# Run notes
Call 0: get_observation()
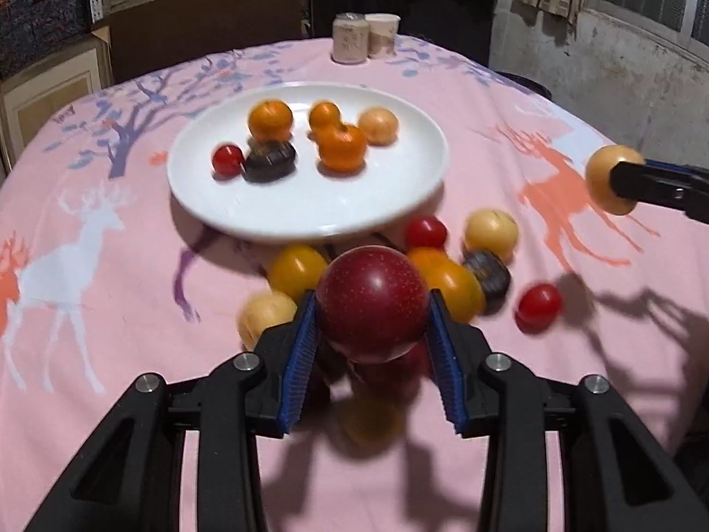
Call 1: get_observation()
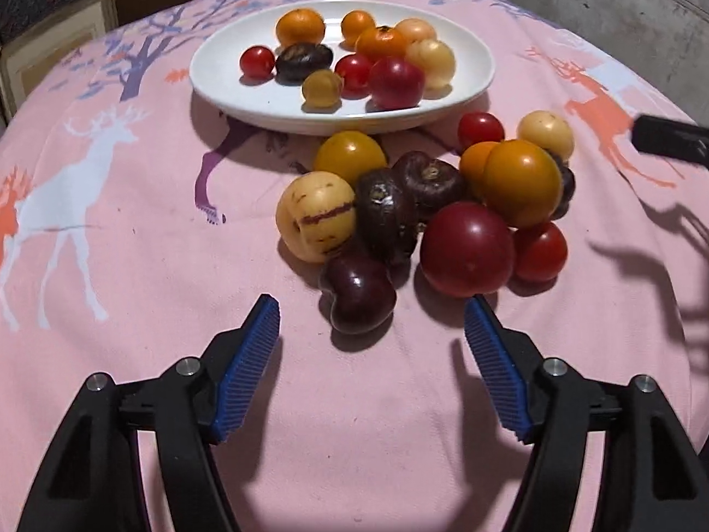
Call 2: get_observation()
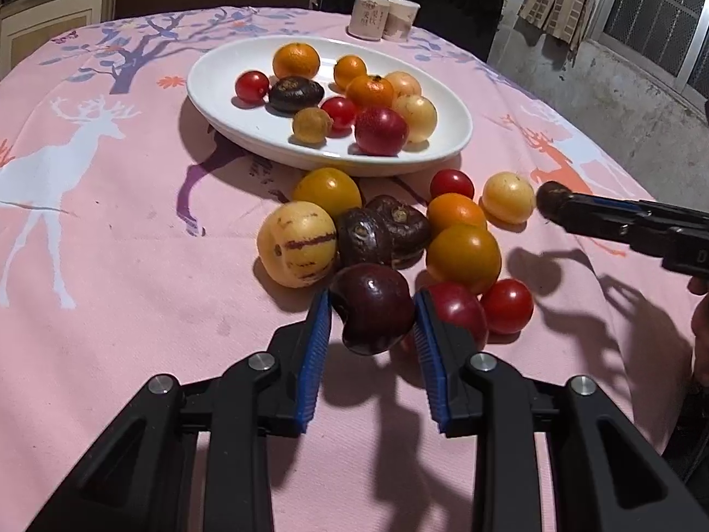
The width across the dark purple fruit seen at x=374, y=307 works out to 25 mm.
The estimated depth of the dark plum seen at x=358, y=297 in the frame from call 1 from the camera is 121 mm.
